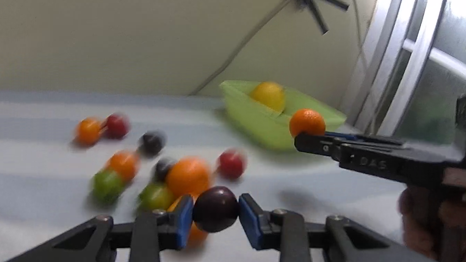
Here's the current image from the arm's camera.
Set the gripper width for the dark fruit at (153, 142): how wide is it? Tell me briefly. About 1.1 in, judging by the image.
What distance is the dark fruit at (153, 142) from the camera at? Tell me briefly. Somewhere near 10.8 in.
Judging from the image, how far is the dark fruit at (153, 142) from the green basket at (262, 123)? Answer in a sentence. It's about 6.0 in.
